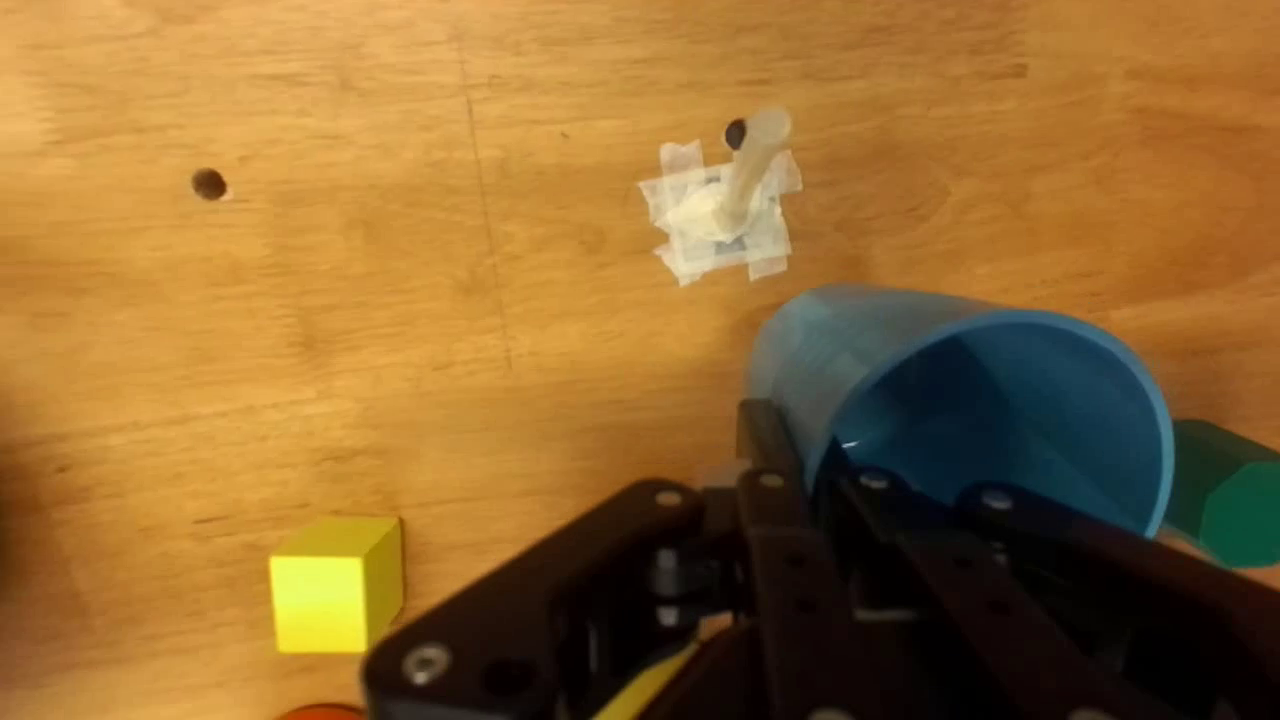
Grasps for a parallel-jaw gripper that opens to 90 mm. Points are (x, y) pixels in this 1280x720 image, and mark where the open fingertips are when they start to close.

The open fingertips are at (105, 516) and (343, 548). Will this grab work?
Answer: No

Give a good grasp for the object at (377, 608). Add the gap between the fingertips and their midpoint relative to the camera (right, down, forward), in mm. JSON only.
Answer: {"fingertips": [[265, 568], [430, 567]], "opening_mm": 55, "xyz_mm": [-99, 69, 248]}

